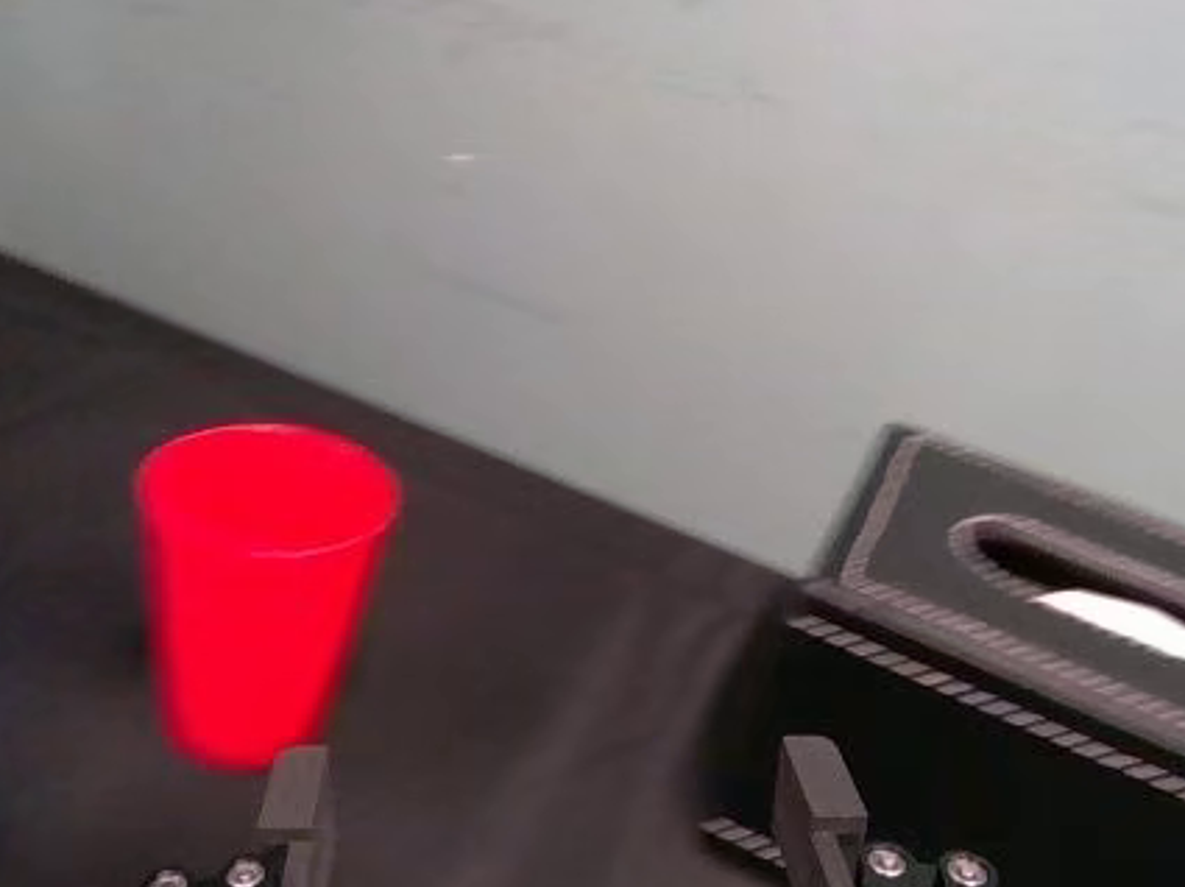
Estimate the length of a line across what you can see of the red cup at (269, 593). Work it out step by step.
Real span ≈ 5.9 cm
Edge pixels: (150, 607), (371, 583)
Apparent span = √((371 − 150)² + (607 − 583)²) = 222 px
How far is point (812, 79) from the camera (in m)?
0.66
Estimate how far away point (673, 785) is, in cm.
34.0
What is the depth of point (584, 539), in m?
0.45
